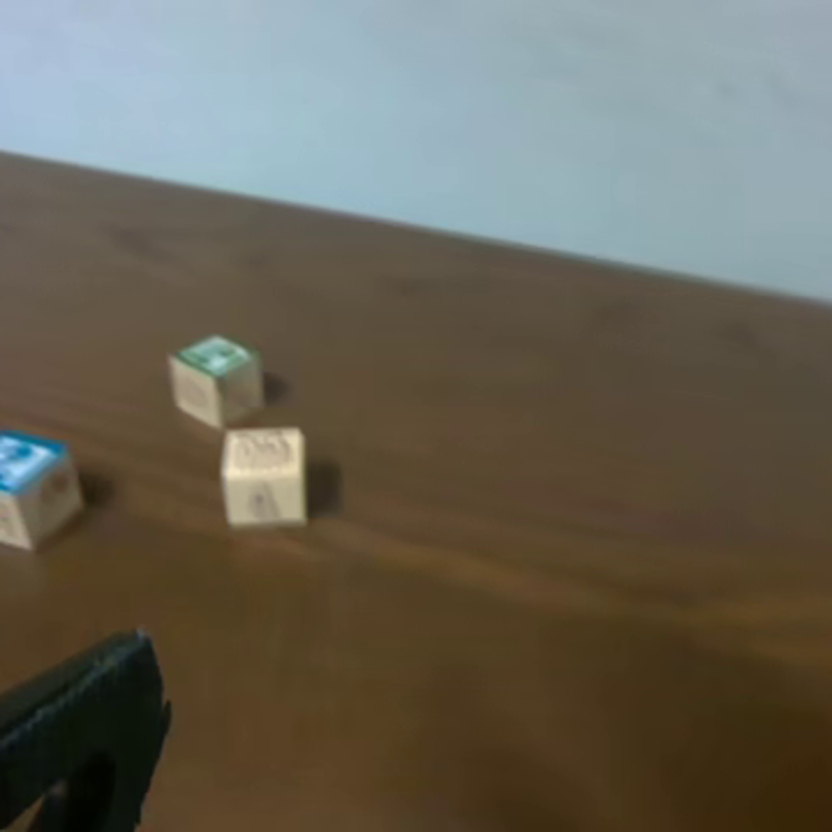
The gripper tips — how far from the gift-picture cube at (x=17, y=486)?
It's 255 mm.

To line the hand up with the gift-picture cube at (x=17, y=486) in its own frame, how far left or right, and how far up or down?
Go 184 mm to the left and 67 mm down.

